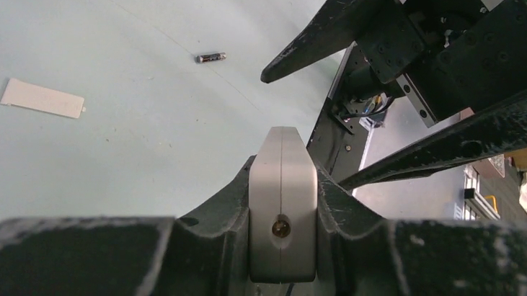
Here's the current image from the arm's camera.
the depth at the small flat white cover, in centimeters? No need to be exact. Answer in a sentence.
The small flat white cover appears at a camera distance of 30cm.

